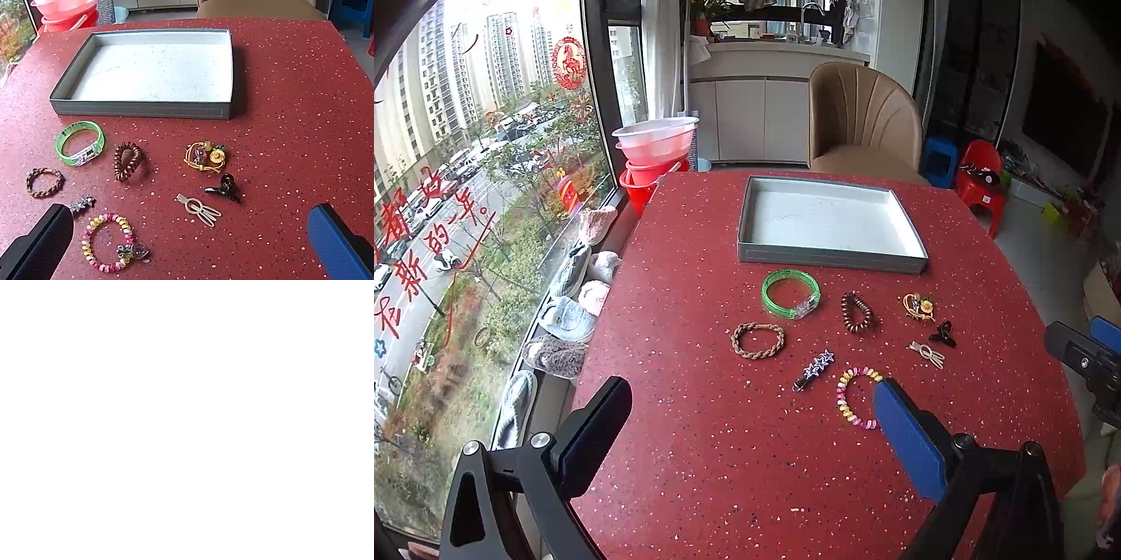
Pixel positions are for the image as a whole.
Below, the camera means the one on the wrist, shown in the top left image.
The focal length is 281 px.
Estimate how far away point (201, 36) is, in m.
0.54
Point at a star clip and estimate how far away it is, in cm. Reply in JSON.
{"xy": [81, 205], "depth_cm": 31.9}
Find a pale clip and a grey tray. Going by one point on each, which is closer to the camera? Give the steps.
Pale clip: pixel (199, 210), depth ≈ 31.6 cm
Grey tray: pixel (142, 110), depth ≈ 41.1 cm
Depths: 31.6 < 41.1
Answer: pale clip
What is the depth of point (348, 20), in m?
1.73
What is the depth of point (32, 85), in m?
0.50
